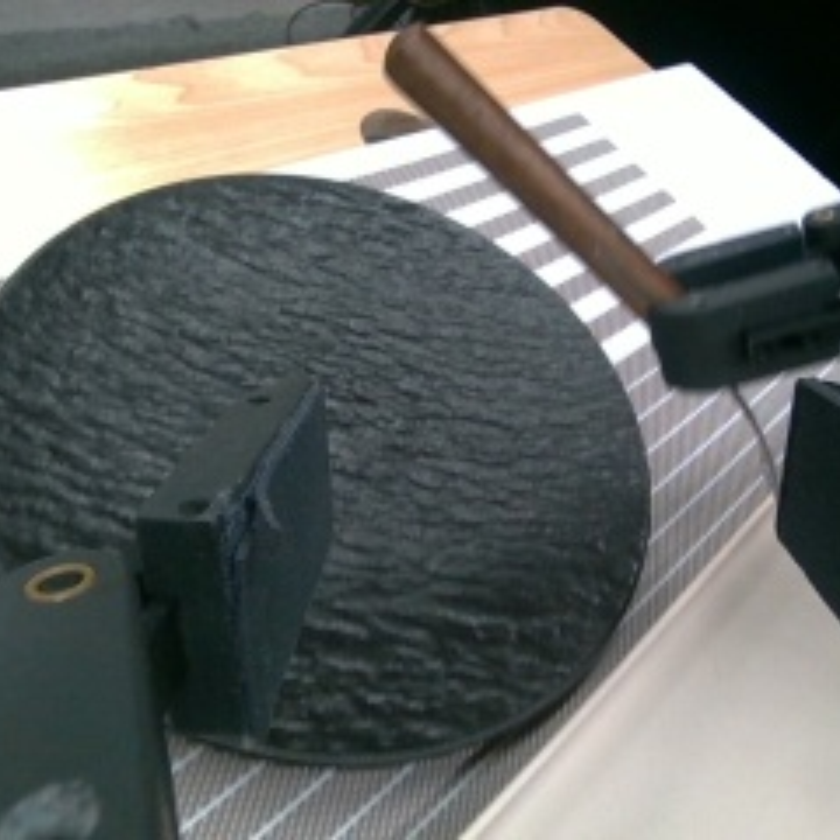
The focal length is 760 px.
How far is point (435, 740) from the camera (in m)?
0.189
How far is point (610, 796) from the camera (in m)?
0.217
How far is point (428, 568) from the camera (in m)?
0.228
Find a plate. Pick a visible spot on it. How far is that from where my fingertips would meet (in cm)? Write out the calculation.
Where the fingertips would meet: pixel (546, 433), depth ~ 11.2 cm
Plate: pixel (404, 351), depth ~ 27.3 cm
Ahead = object depth - fingertip depth = 27.3 - 11.2 = 16.1 cm
Right of the fingertips ~ -3.7 cm
Down from the fingertips ~ -2.7 cm
Total distance = sqrt(ahead**2 + right**2 + down**2) = sqrt(16.1**2 + (-3.7)**2 + (-2.7)**2) = 16.7 cm
